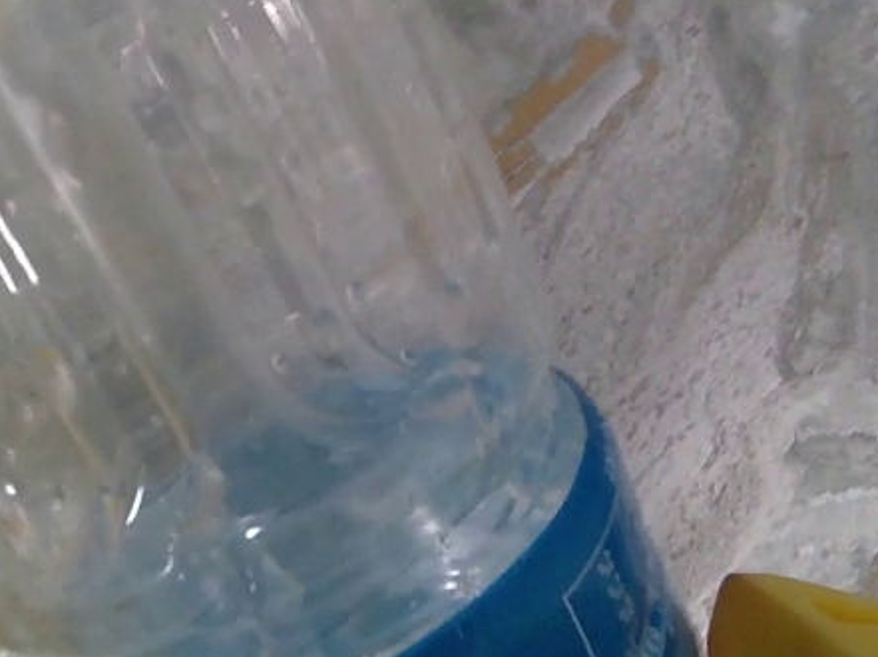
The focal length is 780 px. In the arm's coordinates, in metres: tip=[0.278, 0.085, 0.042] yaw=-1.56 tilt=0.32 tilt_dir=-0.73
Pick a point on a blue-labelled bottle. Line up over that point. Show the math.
Blue-labelled bottle: pixel (92, 178)
Spot straight below the gripper: (337, 621)
Error right in the image: about -0.026 m
Error up in the image: about 0.051 m
Image right, in the arm's axes = (cos(yaw), sin(yaw)) = (cos(-1.56), sin(-1.56)) = (0.011, -1.000)
Image up, in the arm's axes = (-sin(yaw), cos(yaw)) = (1.000, 0.011)
Move = error right * image right + error up * image up = -0.026 * (0.011, -1.000) + 0.051 * (1.000, 0.011) = (0.051, 0.027) m
Target = tip + move = (0.278, 0.085) + (0.051, 0.027) = (0.329, 0.112) m
Length of the move = sqrt(0.051^2 + 0.027^2) = 0.058 m
Lined up before moving (within 0.02 m)? 0.058 >= 0.02, so no
